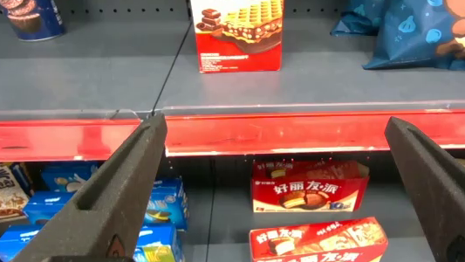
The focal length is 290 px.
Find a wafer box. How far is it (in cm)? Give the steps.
Pixel: (238, 24)
Edges: (194, 24), (282, 24)
Span in the image = 282 - 194 = 88 px
Physical span: about 10.1 cm
Depth = focal length * physical span / span in the image = 290 * 10.1 / 88 = 33.3 cm
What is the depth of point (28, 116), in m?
0.28
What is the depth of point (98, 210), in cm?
7.6
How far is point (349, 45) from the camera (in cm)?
41.6
